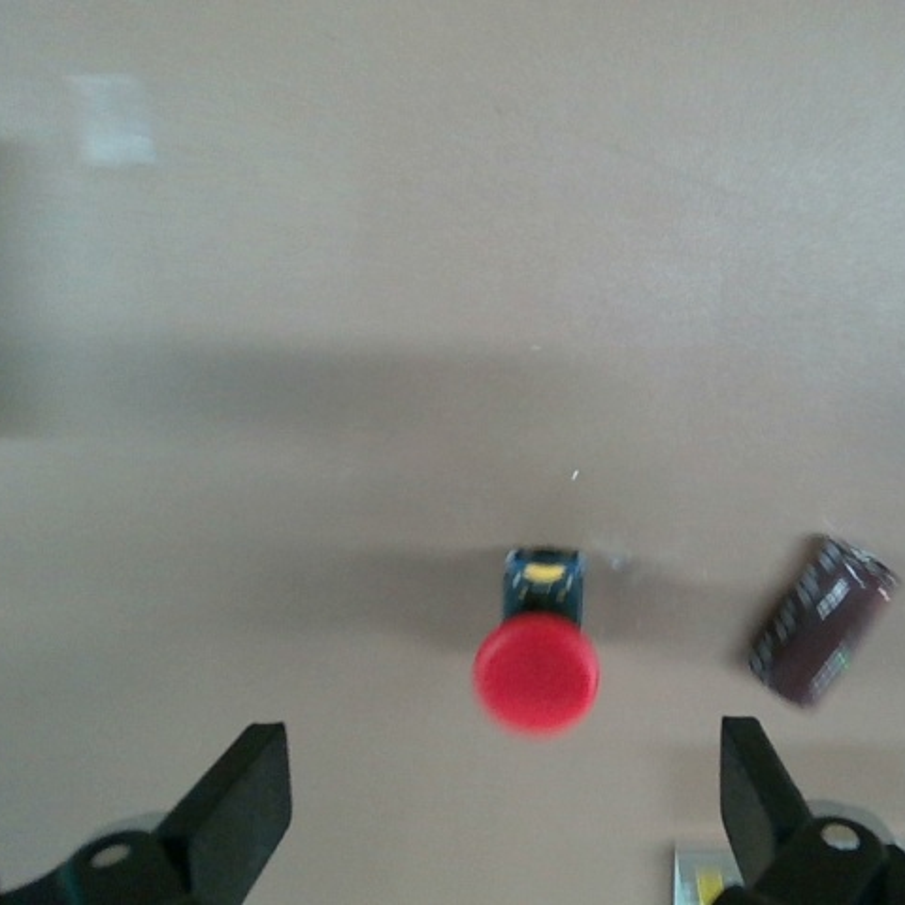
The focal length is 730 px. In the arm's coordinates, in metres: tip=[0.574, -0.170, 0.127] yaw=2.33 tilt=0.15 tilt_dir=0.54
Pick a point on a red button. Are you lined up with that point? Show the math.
Red button: at (538, 664)
Going straight down, the gripper lands at: (533, 580)
Gap right in the image ≈ 0.003 m
Gap up in the image ≈ -0.015 m
Image right, in the arm's axes = (cos(yaw), sin(yaw)) = (cos(2.33), sin(2.33)) = (-0.688, 0.725)
Image up, in the arm's axes = (-sin(yaw), cos(yaw)) = (-0.725, -0.688)
Move = gap right · image right + gap up · image up = 0.003 · (-0.688, 0.725) + (-0.015) · (-0.725, -0.688) = (0.009, 0.012) m
Target = tip + move = (0.574, -0.170) + (0.009, 0.012) = (0.583, -0.158) m
Distance to move = √(0.009² + 0.012²) = 0.015 m
Lined up (within 0.02 m)? 0.015 < 0.02, so yes
